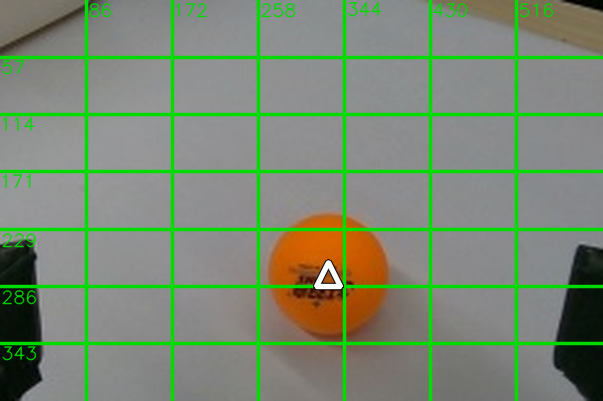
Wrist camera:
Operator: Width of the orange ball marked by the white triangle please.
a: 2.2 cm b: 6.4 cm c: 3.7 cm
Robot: c
